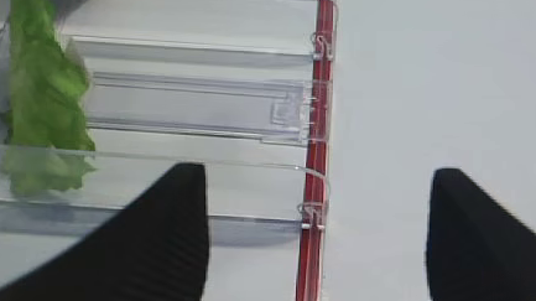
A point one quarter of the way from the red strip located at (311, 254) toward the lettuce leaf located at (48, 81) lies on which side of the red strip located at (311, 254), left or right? left
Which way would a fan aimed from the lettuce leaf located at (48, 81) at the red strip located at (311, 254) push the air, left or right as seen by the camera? right
